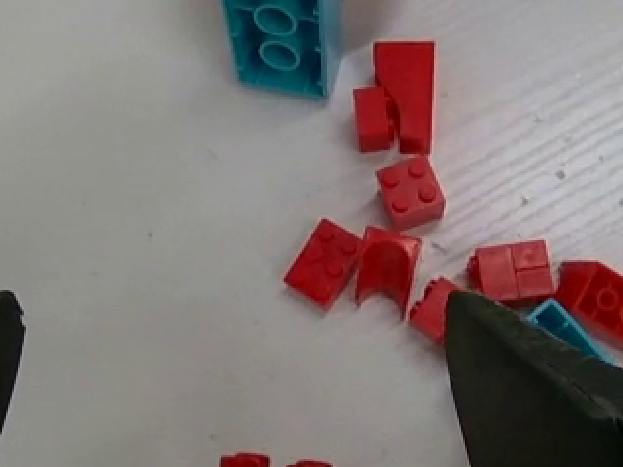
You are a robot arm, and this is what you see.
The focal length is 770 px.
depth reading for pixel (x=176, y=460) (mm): 237
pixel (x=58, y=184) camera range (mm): 262
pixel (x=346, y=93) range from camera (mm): 256
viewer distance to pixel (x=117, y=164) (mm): 261
